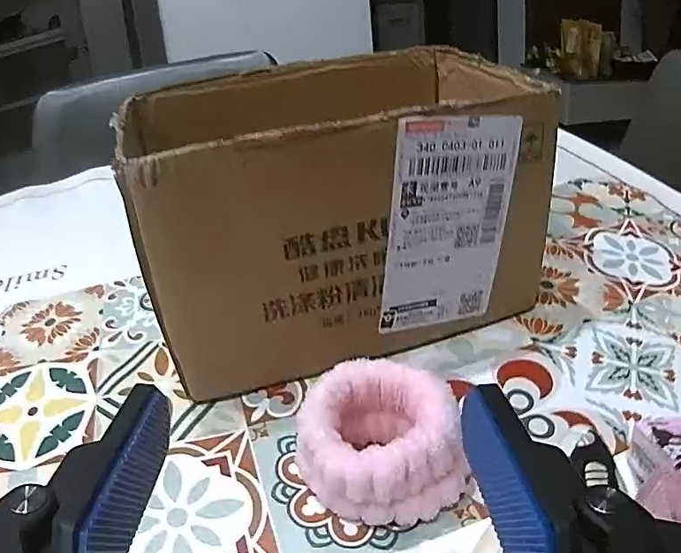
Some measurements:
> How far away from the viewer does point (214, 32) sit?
51.9 inches
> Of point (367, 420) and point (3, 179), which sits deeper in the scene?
point (3, 179)
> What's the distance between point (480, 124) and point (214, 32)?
50.1 inches
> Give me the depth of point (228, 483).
10.0 inches
